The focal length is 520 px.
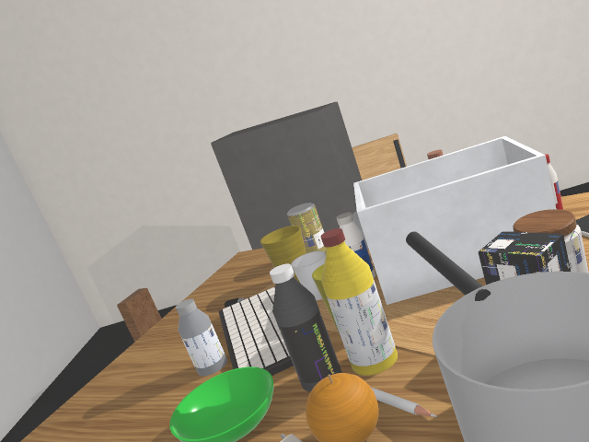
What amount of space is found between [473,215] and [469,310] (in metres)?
0.269

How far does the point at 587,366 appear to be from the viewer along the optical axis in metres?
0.553

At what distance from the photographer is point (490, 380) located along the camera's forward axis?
0.589 metres

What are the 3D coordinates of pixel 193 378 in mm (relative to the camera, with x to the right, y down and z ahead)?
(-164, 257, 860)

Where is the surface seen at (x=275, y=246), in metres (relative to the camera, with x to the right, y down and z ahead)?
(-0.037, 0.051, 1.042)

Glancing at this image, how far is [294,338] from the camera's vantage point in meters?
0.680

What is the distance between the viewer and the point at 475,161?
961 millimetres

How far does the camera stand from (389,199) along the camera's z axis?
998 millimetres

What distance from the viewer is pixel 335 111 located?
2.230 meters

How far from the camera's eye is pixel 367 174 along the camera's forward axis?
2843 millimetres

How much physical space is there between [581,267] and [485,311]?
17.9cm

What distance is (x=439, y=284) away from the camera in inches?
33.01

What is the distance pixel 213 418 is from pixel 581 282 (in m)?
0.504

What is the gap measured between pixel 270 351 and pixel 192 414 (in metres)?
0.151

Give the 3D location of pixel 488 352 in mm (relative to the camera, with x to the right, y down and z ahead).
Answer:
(225, 152, 585)

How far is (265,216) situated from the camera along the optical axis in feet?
7.928
